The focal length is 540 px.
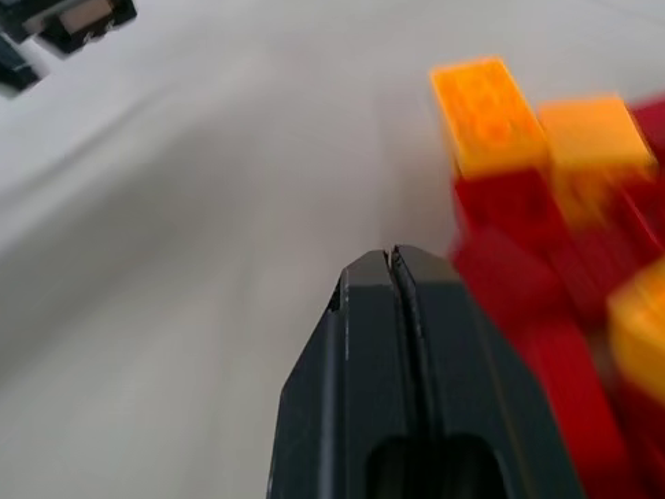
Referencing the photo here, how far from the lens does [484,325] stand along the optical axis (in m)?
0.068

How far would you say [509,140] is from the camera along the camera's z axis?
0.179m

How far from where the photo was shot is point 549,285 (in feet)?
0.480

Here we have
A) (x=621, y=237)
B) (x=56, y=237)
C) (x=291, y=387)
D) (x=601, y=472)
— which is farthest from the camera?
(x=56, y=237)

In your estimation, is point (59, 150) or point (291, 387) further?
point (59, 150)

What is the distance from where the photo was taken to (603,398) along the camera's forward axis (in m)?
0.124

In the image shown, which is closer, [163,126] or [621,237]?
[621,237]

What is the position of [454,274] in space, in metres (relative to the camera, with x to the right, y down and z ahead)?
(0.018, 0.004, 0.078)

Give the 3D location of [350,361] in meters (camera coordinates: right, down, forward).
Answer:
(0.002, 0.013, 0.064)

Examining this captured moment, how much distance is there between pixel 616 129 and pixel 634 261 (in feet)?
0.163

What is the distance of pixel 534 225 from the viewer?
172 mm

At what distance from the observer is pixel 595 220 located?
0.579 ft

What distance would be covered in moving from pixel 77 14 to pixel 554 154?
0.173m

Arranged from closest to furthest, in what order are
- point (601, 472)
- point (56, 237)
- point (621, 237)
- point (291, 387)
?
point (291, 387) < point (601, 472) < point (621, 237) < point (56, 237)

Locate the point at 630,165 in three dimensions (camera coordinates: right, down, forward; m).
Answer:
(0.096, -0.027, 0.168)

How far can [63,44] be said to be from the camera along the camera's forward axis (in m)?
0.198

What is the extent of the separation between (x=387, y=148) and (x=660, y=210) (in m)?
0.114

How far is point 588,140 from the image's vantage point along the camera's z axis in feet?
0.574

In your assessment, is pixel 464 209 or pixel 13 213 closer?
pixel 464 209

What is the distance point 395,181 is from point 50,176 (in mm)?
188

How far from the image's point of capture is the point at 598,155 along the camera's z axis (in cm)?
17.0
